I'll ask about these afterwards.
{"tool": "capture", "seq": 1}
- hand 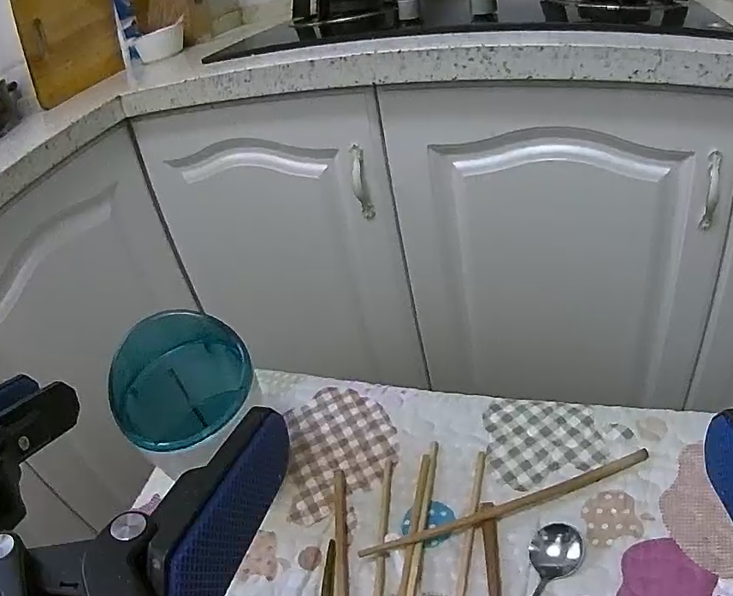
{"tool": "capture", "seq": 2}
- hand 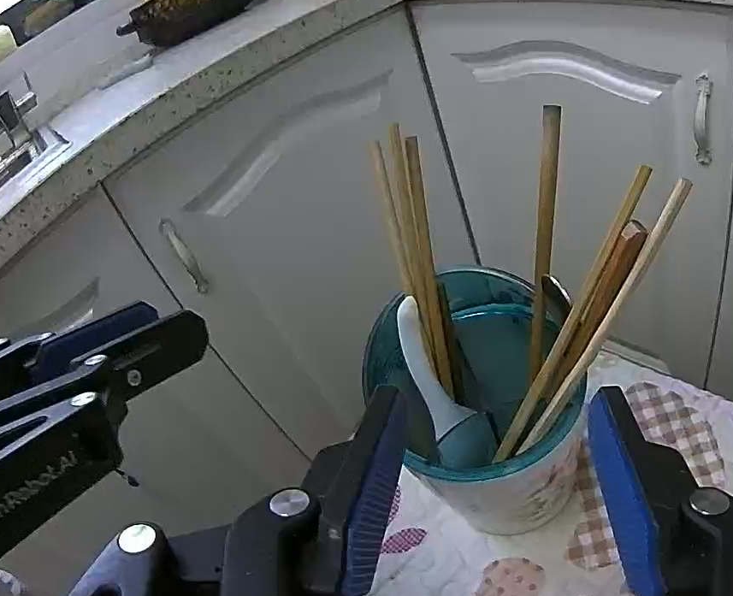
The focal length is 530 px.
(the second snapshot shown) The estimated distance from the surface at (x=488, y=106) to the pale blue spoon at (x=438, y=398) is 52.1 cm.
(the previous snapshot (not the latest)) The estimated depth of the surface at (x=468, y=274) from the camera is 74.0 cm.
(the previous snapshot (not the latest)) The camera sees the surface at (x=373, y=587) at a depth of 34.6 cm.
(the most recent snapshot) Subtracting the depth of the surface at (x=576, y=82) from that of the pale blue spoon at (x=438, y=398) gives -25.3 cm.
